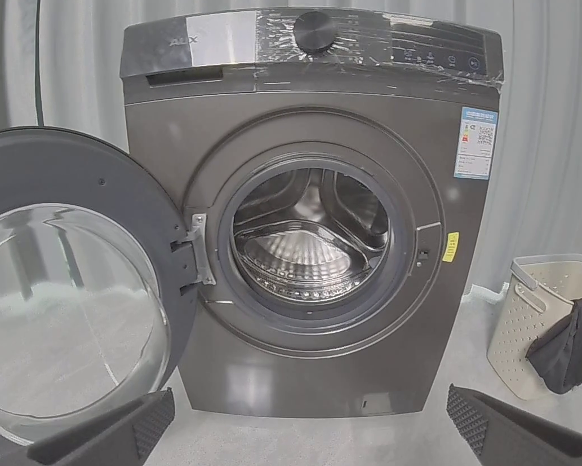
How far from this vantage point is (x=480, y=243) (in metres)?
1.06

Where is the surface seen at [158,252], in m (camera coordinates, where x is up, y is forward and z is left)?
(-0.027, 0.403, 0.191)

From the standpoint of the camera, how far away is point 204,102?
15.75 inches

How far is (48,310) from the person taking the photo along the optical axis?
1.05 metres

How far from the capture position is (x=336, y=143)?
1.388 ft

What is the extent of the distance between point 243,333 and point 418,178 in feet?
1.39

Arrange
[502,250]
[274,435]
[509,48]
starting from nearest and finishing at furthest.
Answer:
1. [274,435]
2. [509,48]
3. [502,250]

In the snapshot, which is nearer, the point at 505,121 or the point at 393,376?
the point at 393,376

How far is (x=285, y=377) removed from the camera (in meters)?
0.58

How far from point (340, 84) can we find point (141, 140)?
311mm

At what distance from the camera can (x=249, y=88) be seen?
0.39m

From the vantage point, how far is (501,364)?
2.315ft

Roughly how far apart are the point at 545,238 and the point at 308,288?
114.8 cm

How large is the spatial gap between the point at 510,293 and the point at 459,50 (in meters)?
0.67

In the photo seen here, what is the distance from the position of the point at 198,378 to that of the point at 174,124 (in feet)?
1.74

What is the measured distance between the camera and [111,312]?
1073mm

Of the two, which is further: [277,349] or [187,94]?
[277,349]

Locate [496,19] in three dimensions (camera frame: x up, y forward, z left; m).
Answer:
(0.756, 0.747, -0.704)

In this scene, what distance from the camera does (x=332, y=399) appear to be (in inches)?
23.89

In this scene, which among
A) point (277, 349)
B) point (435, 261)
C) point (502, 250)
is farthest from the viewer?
point (502, 250)

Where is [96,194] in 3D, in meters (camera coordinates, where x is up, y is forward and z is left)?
(0.048, 0.318, 0.236)

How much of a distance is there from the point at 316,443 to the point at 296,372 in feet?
0.67

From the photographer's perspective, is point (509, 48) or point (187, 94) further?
point (509, 48)
